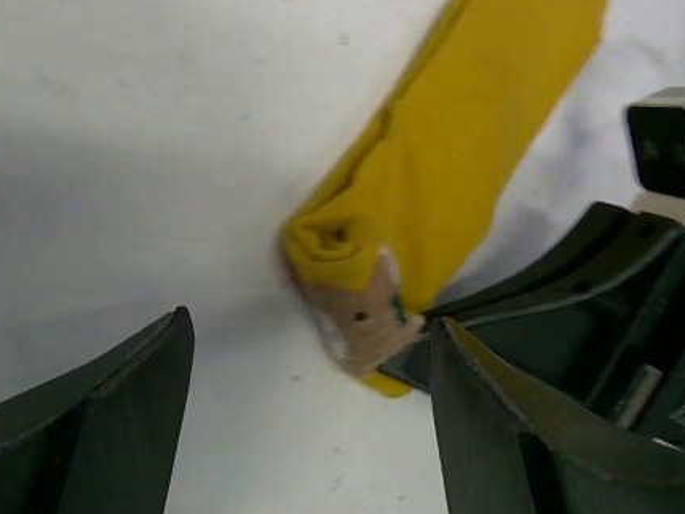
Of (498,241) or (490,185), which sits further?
(498,241)

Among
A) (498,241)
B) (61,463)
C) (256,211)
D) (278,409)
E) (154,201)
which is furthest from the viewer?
(498,241)

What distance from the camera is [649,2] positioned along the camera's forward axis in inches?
14.39

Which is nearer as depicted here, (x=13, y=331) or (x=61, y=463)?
(x=61, y=463)

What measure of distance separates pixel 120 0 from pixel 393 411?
0.19m

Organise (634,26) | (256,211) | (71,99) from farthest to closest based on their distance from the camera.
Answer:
(634,26), (256,211), (71,99)

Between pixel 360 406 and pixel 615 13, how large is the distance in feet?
0.83

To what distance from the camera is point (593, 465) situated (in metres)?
0.07

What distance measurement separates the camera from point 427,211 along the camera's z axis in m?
0.24

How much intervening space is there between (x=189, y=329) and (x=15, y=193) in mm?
52

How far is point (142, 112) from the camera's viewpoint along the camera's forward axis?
0.16m

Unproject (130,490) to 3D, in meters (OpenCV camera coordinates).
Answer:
(-0.036, 0.040, 0.106)

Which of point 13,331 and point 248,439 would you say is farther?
point 248,439

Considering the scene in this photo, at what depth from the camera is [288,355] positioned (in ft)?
0.71

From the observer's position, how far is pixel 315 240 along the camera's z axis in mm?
202

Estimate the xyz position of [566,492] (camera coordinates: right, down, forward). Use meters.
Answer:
(0.022, 0.024, 0.062)

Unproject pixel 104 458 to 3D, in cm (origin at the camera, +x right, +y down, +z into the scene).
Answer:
(-3.6, 3.1, 9.5)

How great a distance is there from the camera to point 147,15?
0.16m

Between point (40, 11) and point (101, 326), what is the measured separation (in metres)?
0.08

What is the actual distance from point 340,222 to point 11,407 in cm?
13.4

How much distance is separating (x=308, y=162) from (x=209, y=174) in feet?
0.13

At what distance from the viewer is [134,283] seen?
0.560ft

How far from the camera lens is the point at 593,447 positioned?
0.07 metres
